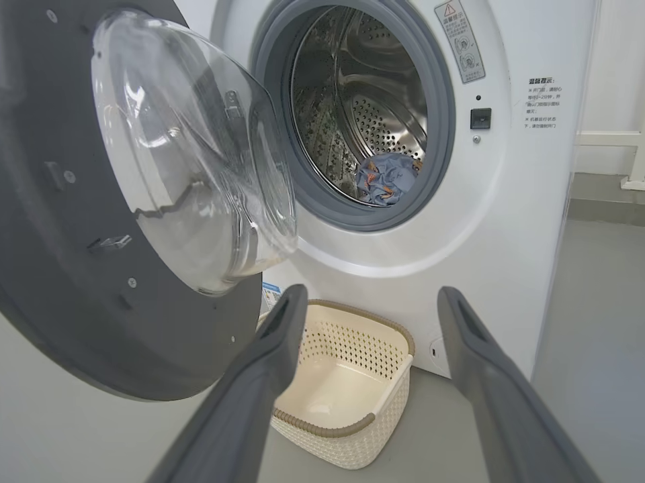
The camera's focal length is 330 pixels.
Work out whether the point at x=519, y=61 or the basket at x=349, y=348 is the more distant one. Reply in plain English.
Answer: The basket at x=349, y=348 is the farther one.
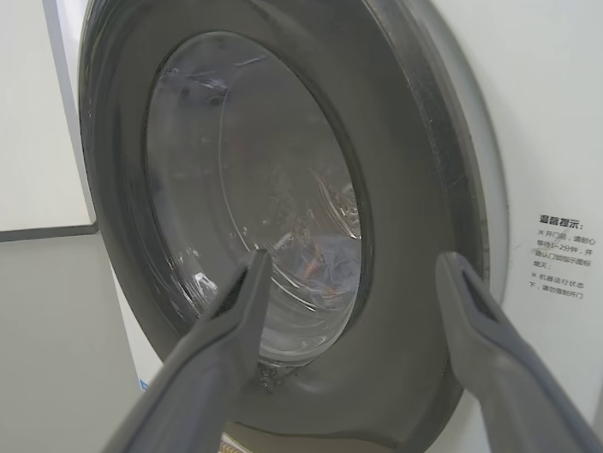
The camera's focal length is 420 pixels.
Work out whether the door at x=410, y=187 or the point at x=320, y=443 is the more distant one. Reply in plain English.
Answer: The point at x=320, y=443 is the farther one.
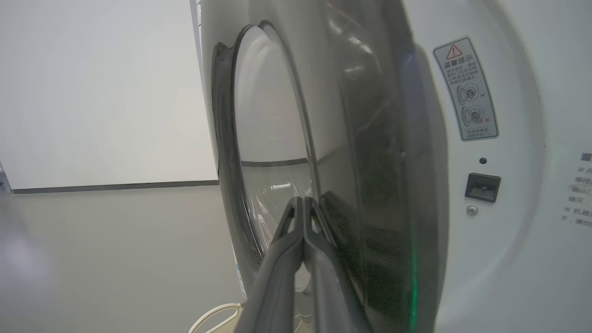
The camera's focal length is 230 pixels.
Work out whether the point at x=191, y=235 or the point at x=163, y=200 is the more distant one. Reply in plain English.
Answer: The point at x=163, y=200 is the farther one.
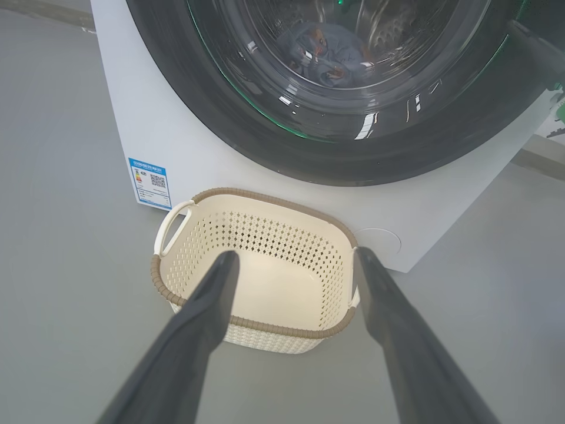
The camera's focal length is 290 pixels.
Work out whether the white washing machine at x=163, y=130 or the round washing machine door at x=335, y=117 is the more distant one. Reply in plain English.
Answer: The white washing machine is the farther one.
